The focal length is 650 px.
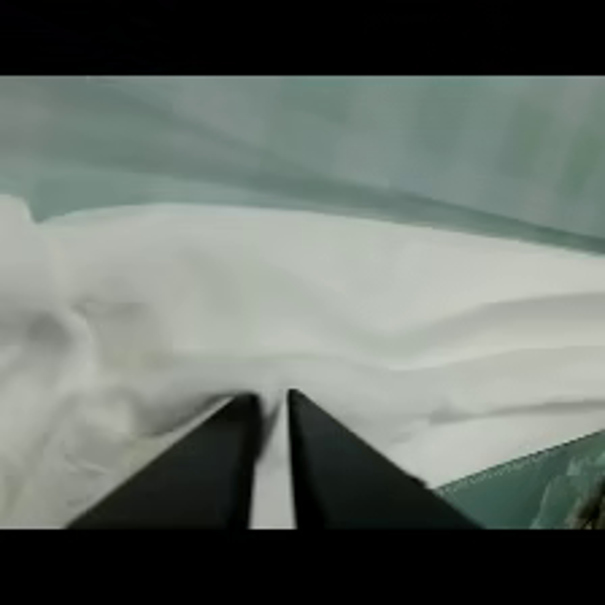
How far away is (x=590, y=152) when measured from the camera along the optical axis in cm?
39.2

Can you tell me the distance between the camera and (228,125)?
22.1cm

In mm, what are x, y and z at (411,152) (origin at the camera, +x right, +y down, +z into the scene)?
(57, -71, 287)

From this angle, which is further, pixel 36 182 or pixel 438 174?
pixel 438 174

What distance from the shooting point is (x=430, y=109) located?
0.930 feet

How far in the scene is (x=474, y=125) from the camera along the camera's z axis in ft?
1.010

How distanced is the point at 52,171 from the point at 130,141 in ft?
0.086

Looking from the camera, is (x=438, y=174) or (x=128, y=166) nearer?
(x=128, y=166)

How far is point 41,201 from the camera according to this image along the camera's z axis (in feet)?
0.620

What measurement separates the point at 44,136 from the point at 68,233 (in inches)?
1.32

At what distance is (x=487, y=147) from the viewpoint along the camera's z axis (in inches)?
12.67

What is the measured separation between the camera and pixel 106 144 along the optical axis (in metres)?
0.195

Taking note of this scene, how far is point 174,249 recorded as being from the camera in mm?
228

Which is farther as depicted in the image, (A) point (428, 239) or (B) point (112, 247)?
(A) point (428, 239)

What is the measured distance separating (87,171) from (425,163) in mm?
162

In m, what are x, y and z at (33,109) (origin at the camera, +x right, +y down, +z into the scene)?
(-0.068, -0.056, 0.178)

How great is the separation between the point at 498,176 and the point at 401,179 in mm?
79

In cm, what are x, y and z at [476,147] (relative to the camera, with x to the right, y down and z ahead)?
(9.5, -8.1, 31.6)

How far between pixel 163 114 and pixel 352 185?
95mm

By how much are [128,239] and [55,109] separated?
4.9 centimetres

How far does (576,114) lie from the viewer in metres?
0.364
